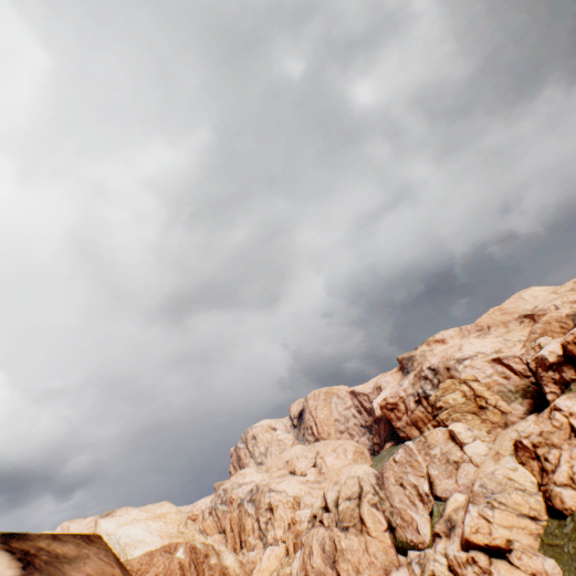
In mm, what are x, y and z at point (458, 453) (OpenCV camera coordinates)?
(16422, 16220, 33622)

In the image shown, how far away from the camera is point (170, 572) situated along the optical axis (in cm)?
4576

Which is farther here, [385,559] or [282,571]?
[282,571]

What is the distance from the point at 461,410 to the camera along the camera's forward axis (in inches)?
1484

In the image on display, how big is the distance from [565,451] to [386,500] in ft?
53.6

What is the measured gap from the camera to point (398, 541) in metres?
31.1

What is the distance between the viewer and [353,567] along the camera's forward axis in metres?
30.4

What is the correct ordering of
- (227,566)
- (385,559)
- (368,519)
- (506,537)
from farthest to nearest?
1. (227,566)
2. (368,519)
3. (385,559)
4. (506,537)

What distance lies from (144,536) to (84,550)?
2855 inches

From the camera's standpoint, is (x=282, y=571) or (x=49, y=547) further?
(x=282, y=571)

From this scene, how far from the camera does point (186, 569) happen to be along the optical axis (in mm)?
47130

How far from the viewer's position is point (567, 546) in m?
21.5

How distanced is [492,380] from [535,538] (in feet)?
56.5

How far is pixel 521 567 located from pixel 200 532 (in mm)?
57031

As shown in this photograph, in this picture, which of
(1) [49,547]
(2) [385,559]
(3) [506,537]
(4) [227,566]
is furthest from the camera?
(4) [227,566]

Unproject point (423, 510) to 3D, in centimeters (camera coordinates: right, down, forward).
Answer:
(1249, 2063, 3163)

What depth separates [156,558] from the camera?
47.6 meters

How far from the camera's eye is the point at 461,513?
92.2 ft

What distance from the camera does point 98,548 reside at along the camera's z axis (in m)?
1.48

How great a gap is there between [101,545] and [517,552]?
31.6 meters

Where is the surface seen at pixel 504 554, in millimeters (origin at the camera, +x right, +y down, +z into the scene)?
(14949, 18533, 23655)

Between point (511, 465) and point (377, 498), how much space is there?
12317mm

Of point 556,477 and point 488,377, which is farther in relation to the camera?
point 488,377
